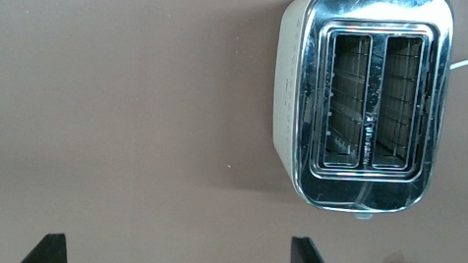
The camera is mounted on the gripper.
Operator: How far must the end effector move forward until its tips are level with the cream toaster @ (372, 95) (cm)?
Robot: 23.9 cm.
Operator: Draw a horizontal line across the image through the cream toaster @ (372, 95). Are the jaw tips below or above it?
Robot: Below.
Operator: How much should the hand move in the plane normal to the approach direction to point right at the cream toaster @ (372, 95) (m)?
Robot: 0.186 m right, 0.044 m up.
